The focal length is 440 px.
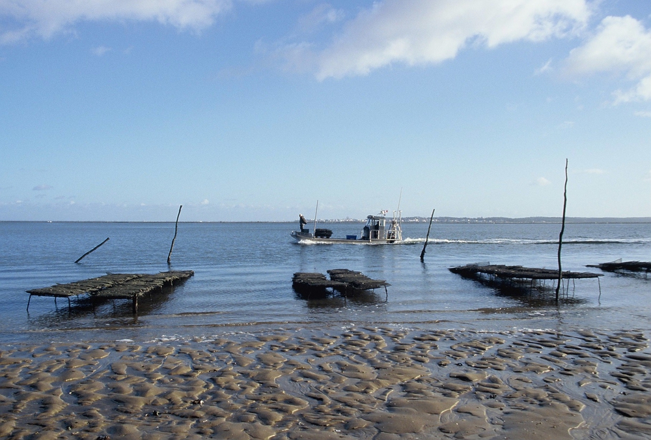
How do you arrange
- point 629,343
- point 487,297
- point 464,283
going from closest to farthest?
point 629,343
point 487,297
point 464,283

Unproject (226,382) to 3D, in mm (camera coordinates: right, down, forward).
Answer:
(-2024, 3327, 9117)

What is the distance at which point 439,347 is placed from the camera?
38.9 ft

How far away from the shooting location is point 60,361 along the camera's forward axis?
1053 cm

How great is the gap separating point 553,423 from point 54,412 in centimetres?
834

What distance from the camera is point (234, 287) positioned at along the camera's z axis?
2358cm

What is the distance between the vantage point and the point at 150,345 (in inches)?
478

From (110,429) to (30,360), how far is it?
5196 mm

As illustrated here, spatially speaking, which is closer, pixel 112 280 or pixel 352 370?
pixel 352 370

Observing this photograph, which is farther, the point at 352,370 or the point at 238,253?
the point at 238,253

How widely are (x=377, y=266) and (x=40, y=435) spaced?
101ft

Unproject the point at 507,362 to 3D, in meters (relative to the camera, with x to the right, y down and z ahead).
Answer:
(4.28, 3.36, 10.46)

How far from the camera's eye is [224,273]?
29.8 m

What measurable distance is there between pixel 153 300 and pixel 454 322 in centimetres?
1283

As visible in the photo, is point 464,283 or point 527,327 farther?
point 464,283

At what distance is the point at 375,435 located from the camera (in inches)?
268

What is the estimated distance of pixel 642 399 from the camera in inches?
321

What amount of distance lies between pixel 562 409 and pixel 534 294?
15.1 metres

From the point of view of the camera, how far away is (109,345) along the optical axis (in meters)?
12.0

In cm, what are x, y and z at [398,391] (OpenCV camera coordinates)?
(143, 334, 866)

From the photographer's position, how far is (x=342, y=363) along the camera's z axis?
10.4 meters

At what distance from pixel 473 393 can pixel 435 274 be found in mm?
22169

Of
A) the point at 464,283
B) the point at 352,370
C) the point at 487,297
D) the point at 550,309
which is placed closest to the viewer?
the point at 352,370
